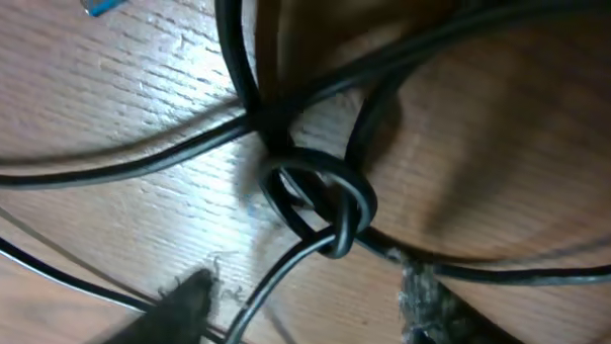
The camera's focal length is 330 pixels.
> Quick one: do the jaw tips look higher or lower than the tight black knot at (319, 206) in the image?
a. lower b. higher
a
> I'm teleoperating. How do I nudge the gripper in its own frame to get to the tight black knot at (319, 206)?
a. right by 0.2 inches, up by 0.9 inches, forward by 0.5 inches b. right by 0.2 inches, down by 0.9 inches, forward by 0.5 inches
a
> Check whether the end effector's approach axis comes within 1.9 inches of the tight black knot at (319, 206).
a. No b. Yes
b
